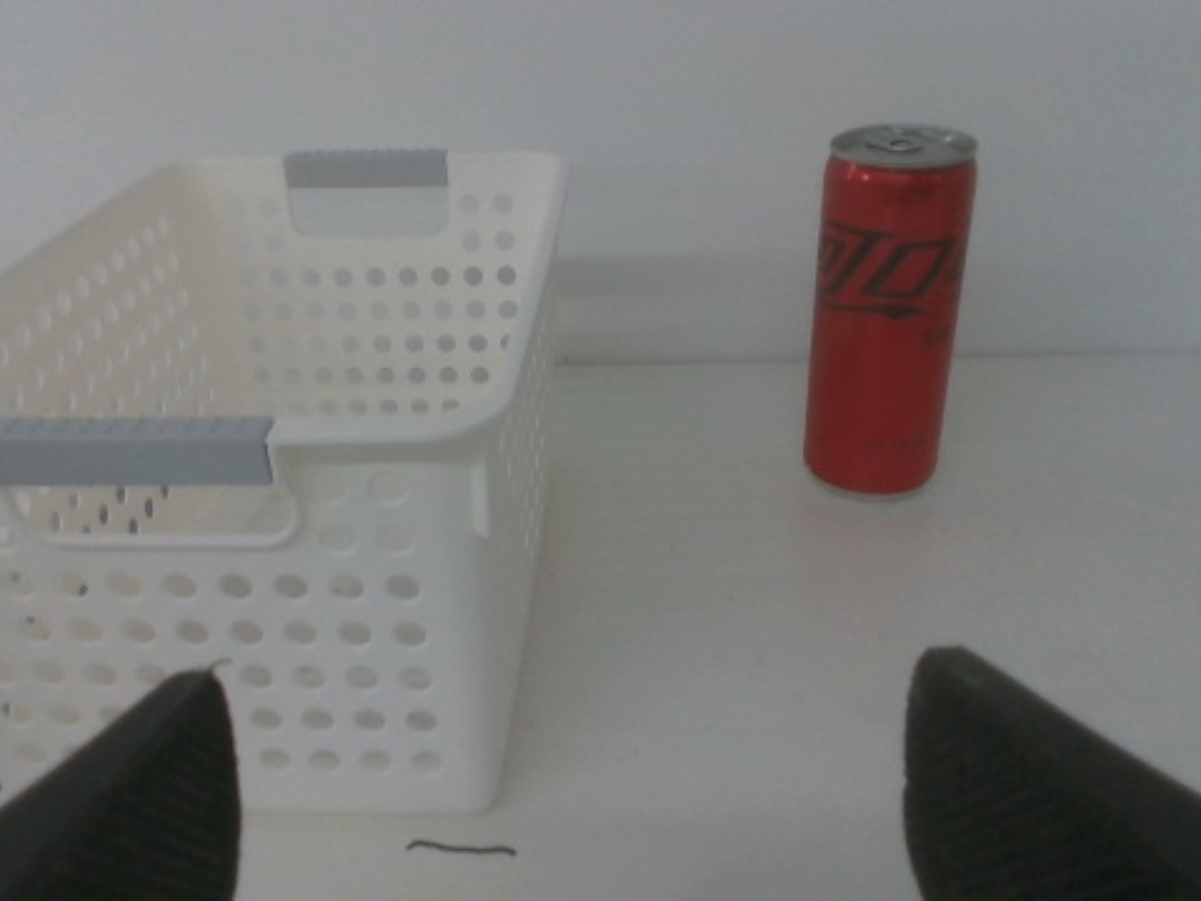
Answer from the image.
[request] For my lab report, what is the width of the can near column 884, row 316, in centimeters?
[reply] 5.3
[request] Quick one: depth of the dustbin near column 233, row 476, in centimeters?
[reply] 25.8
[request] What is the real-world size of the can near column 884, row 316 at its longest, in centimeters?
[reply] 15.1
